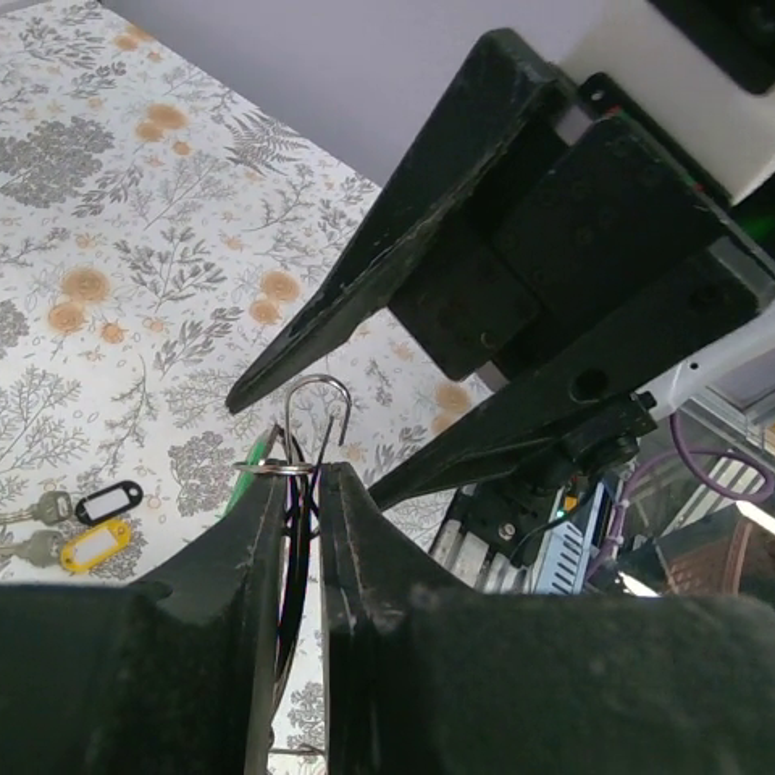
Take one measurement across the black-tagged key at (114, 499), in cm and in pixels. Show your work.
True span ≈ 4.8 cm
Opposite edges: (76, 517), (141, 488)
Span in pixels = √((141 - 76)² + (517 - 488)²) = 71 px
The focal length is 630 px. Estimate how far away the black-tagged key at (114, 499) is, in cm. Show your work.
Distance from the camera = focal length × true span / span in pixels = 630 × 4.8 / 71 = 42.6 cm
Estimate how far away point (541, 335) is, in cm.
19.0
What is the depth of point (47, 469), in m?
0.444
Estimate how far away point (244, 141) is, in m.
0.736
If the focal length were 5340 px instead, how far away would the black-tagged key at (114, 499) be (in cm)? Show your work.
Distance from the camera = focal length × true span / span in pixels = 5340 × 4.8 / 71 = 361.0 cm
